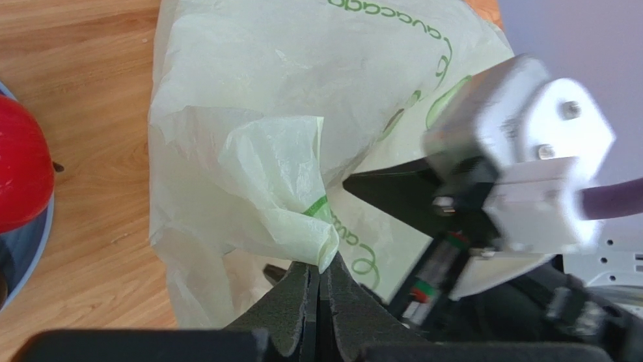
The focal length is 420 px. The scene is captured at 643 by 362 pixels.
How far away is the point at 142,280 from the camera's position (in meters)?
0.322

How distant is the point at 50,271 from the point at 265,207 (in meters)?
0.242

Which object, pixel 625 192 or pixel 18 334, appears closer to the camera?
pixel 625 192

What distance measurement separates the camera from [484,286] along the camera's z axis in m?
0.170

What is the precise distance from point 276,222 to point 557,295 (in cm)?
12.6

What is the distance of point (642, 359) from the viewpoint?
153 mm

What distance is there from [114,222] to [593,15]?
676mm

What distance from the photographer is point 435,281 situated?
171mm

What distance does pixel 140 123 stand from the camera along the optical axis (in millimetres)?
329

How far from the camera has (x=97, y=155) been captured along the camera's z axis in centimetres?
31.0

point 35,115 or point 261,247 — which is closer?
point 261,247

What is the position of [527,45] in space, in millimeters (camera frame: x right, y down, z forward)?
(335, -219, 693)

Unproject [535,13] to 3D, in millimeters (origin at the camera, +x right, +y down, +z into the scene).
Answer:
(333, -259, 664)

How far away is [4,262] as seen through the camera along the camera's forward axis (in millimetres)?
264

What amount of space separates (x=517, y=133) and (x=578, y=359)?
0.133m

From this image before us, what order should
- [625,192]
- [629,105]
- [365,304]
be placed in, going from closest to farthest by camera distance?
1. [365,304]
2. [625,192]
3. [629,105]

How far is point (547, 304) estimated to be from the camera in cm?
17.0

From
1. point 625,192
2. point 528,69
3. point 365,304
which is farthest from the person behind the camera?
point 528,69

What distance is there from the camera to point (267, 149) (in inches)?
4.95

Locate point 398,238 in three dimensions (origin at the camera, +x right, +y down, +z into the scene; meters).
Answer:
(0.058, 0.044, 0.319)

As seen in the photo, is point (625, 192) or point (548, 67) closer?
point (625, 192)

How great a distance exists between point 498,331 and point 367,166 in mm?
152

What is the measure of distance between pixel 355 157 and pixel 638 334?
180 mm
